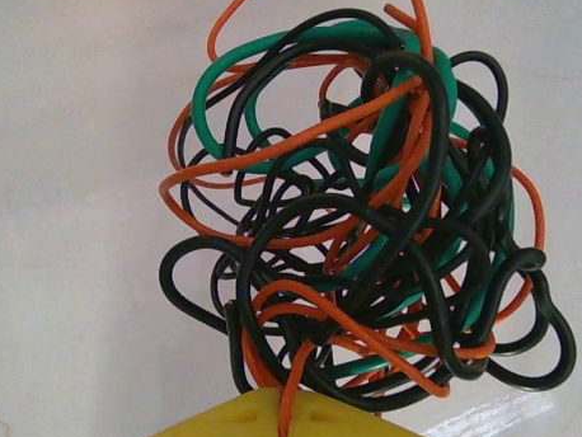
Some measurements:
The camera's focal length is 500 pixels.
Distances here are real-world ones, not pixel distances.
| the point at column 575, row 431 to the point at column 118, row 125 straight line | 12.1 in |
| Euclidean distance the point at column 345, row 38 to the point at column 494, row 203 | 1.8 in |
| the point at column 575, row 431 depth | 11.1 in |
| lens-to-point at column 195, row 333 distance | 10.2 in |
